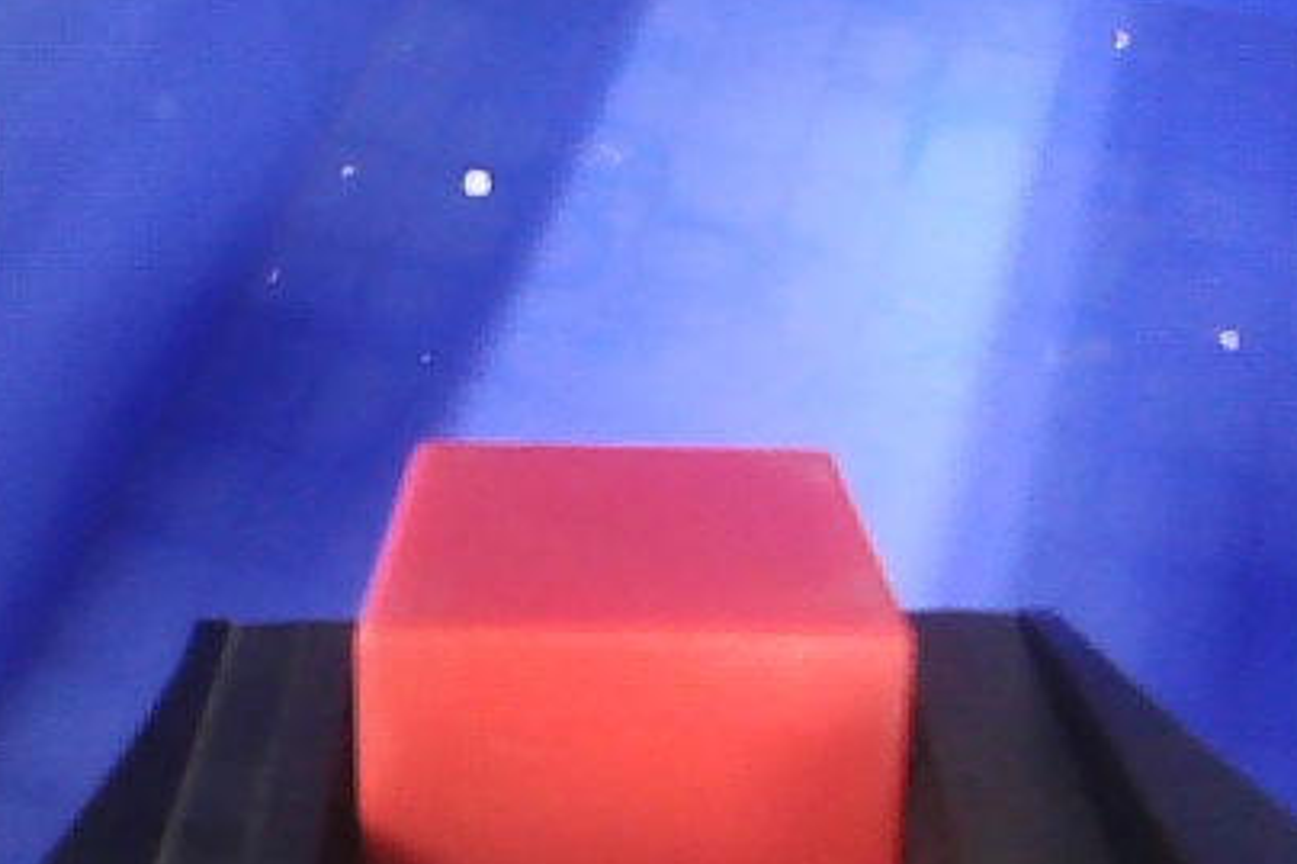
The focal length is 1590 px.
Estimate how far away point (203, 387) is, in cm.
38.5
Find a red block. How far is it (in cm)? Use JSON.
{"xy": [640, 656], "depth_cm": 9.7}
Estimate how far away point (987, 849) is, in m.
0.10
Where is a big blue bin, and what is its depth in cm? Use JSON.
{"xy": [1025, 46], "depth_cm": 45.3}
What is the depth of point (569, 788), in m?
0.10
